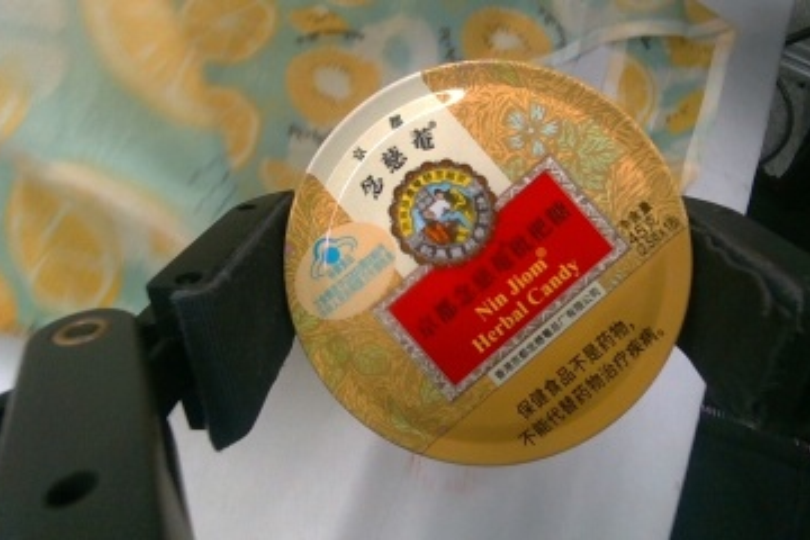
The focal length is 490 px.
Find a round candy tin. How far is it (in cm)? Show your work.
Pixel: (489, 239)
Endpoints: (286, 262), (689, 262)
Size in the image = 689 - 286 = 403 px
Real size ≈ 6.3 cm
Distance = focal length · real size / size in the image = 490 · 6.3 / 403 = 7.7 cm
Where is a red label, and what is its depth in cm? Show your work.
Pixel: (466, 309)
Endpoints: (421, 348), (578, 210)
Size in the image = √((578 - 421)² + (348 - 210)²) = 209 px
Real size ≈ 3.3 cm
Distance = focal length · real size / size in the image = 490 · 3.3 / 209 = 7.7 cm
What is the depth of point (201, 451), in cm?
18.7
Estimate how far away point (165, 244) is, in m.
0.21
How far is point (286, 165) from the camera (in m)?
0.22
